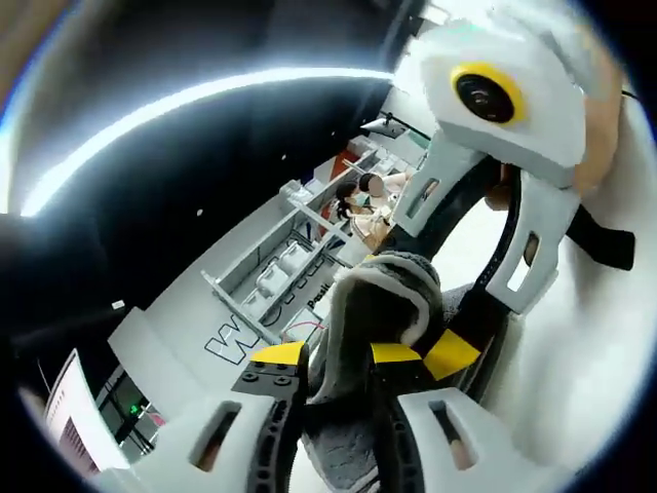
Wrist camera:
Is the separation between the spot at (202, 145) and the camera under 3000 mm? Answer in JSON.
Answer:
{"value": true}
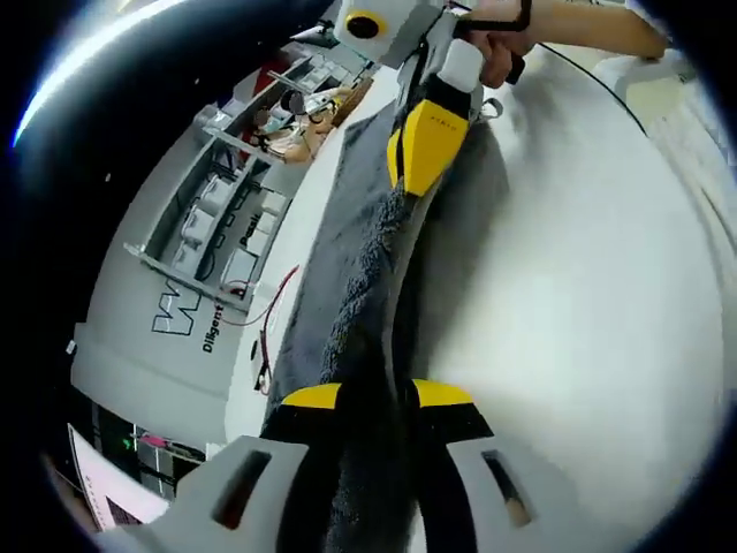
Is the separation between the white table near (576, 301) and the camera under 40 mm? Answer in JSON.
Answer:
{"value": false}
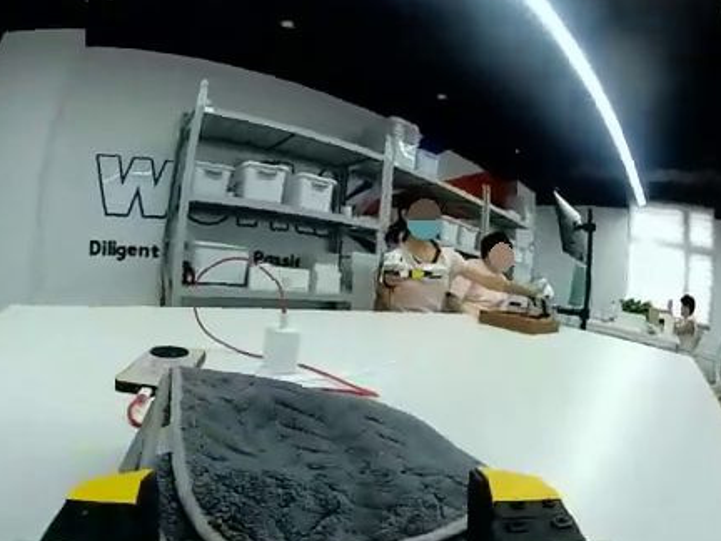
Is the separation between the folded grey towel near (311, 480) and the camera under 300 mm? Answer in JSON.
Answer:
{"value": true}
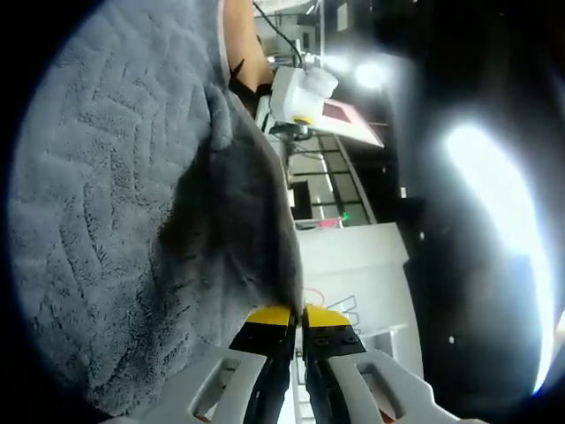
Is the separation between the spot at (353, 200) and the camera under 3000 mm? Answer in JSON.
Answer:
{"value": false}
